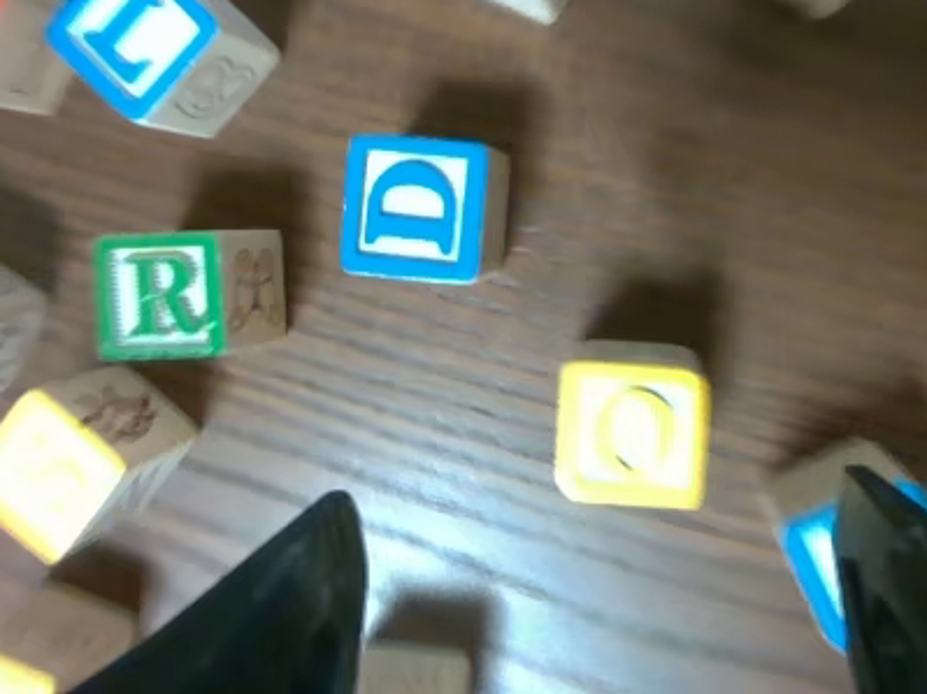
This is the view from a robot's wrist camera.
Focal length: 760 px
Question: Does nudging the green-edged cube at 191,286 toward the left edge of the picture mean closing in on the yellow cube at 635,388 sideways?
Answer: no

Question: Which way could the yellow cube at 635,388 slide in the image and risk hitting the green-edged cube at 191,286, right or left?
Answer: left

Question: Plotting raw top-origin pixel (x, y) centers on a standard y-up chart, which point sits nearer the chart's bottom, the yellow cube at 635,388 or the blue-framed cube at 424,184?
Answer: the blue-framed cube

